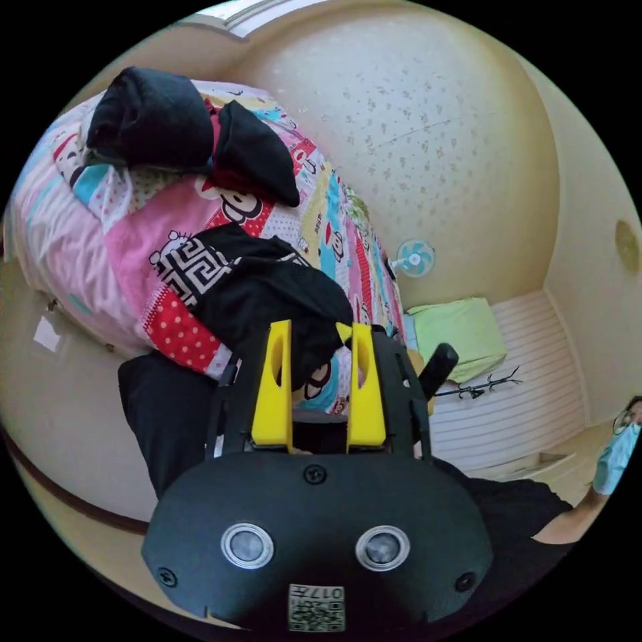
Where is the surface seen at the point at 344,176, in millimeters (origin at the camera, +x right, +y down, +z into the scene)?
(166, -1212, 1234)

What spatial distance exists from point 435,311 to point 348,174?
6.482 ft

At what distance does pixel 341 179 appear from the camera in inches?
49.41

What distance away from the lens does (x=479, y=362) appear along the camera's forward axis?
1807mm

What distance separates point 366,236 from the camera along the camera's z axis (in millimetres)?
1294

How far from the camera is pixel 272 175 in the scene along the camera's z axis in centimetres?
39.3

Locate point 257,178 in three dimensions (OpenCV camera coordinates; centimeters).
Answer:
(-15.8, -35.5, 35.0)

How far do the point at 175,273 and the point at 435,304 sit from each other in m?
2.78

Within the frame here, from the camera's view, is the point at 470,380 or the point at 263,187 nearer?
the point at 263,187

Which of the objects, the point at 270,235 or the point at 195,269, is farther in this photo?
the point at 270,235

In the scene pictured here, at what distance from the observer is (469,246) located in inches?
61.23

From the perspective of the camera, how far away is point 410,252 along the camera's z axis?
155.1 cm

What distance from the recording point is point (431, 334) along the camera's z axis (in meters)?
2.18

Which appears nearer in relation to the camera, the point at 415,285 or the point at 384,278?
the point at 384,278

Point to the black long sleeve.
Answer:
(267, 294)

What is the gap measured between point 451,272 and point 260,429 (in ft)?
8.16

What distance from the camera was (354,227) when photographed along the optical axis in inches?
45.06

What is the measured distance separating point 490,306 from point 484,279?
24.07 inches
